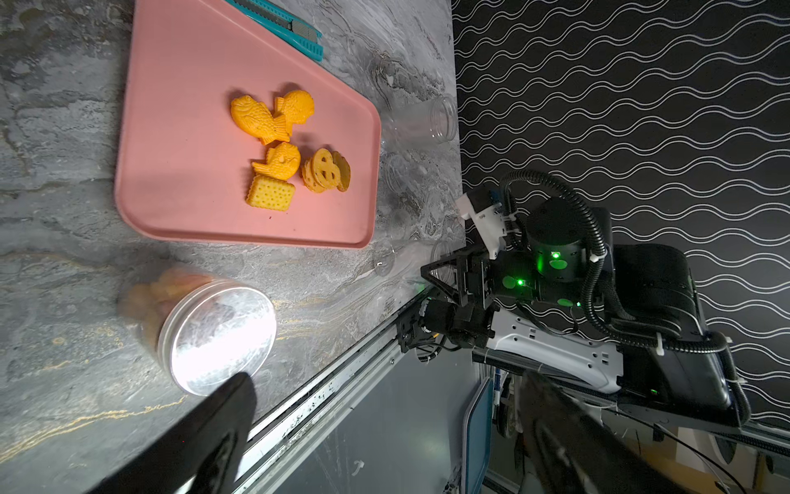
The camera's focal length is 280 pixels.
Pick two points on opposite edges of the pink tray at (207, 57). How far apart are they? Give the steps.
Physical size ≈ 31.5 cm
Opposite edges: (123, 115), (380, 130)
Size in pixels = √((380 - 123)² + (130 - 115)²) = 257 px
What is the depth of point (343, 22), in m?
0.401
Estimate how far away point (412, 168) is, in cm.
55.6
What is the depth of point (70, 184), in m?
0.200
